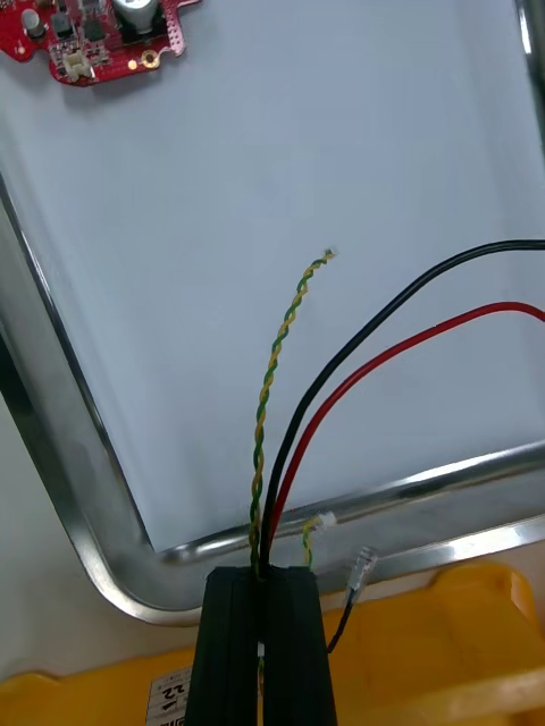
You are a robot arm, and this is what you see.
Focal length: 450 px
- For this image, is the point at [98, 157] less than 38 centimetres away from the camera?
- yes
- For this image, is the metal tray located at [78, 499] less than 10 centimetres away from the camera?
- no
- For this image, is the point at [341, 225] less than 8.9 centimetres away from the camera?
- no
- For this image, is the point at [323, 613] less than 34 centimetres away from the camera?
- yes
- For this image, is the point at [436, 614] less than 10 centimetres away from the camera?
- no
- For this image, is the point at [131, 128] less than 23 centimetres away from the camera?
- yes
